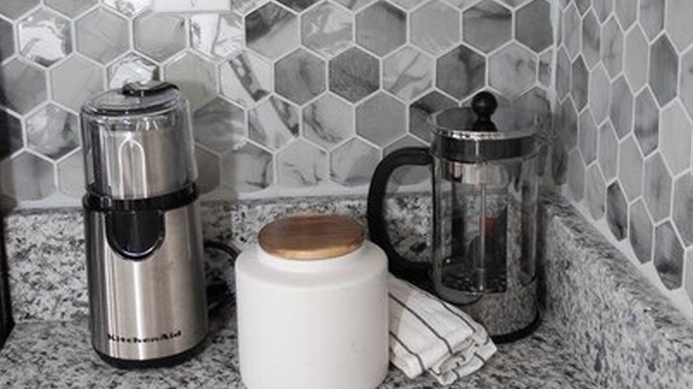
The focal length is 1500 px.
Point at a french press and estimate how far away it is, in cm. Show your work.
Location: (474, 214)
Opposite edges: (473, 98), (493, 338)
Size in pixels = √((493 - 473)² + (338 - 98)²) = 241 px
Physical size ≈ 20.8 cm
Distance from the camera = focal length · physical size / size in pixels = 1500 · 20.8 / 241 = 129.5 cm
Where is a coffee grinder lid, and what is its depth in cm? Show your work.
Location: (138, 143)
Opposite edges: (131, 200), (143, 83)
Size in pixels = √((143 - 131)² + (200 - 83)²) = 118 px
Physical size ≈ 9.6 cm
Distance from the camera = focal length · physical size / size in pixels = 1500 · 9.6 / 118 = 122.0 cm
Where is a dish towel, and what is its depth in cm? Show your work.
Location: (433, 336)
Opposite edges: (390, 303), (476, 369)
Size in pixels = √((476 - 390)² + (369 - 303)²) = 108 px
Physical size ≈ 8.9 cm
Distance from the camera = focal length · physical size / size in pixels = 1500 · 8.9 / 108 = 123.6 cm
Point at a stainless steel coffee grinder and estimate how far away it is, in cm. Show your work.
Location: (142, 226)
Opposite edges: (135, 88), (152, 364)
Size in pixels = √((152 - 135)² + (364 - 88)²) = 277 px
Physical size ≈ 22.7 cm
Distance from the camera = focal length · physical size / size in pixels = 1500 · 22.7 / 277 = 122.9 cm
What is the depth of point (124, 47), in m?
1.345
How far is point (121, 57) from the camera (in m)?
1.348
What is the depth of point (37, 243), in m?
1.360
